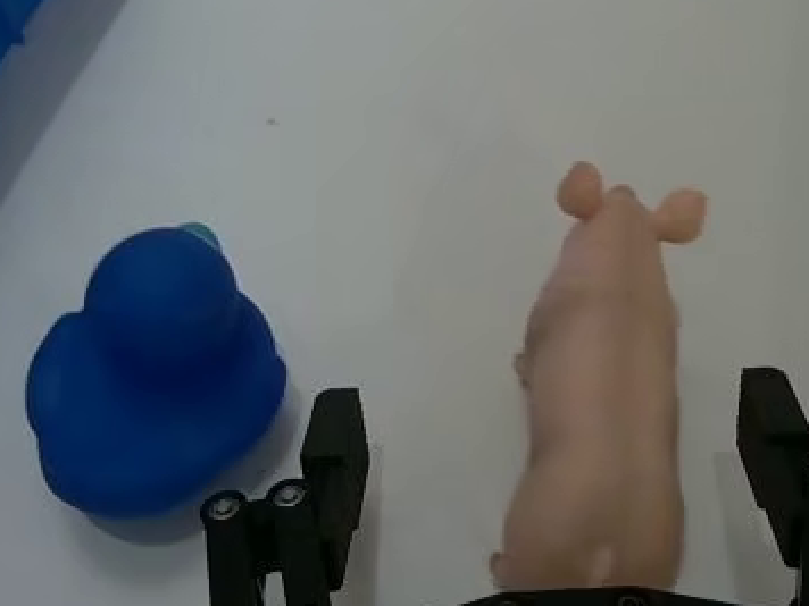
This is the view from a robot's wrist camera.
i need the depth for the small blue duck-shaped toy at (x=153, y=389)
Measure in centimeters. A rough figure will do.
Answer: 16 cm
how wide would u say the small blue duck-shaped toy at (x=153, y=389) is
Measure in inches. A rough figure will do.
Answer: 2 in
